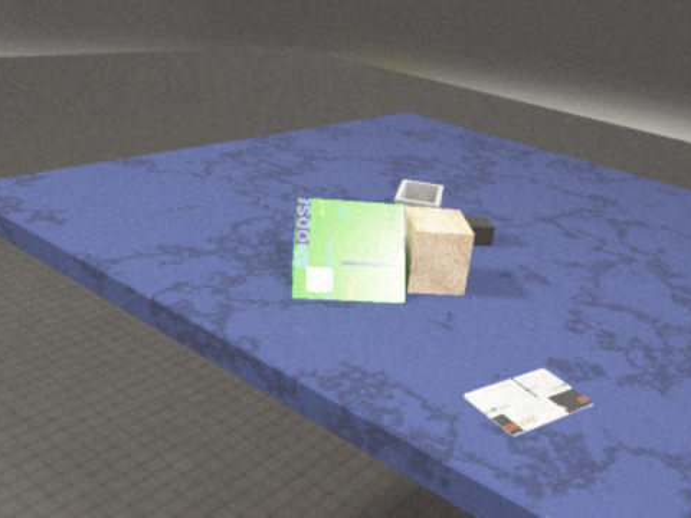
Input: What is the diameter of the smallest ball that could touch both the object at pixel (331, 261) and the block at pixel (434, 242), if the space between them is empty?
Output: Around 0.6 cm.
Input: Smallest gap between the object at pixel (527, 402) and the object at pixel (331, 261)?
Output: Around 14.1 cm.
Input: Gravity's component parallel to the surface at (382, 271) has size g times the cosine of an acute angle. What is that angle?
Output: Around 37°.
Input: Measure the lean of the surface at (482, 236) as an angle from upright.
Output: Around 0°.
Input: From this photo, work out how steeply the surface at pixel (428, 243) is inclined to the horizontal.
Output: Around 90°.
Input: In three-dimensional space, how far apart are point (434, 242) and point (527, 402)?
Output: Around 18.9 cm.
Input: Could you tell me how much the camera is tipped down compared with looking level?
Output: Around 24°.
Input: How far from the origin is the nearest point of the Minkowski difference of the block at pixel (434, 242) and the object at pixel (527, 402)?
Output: Around 13.5 cm.
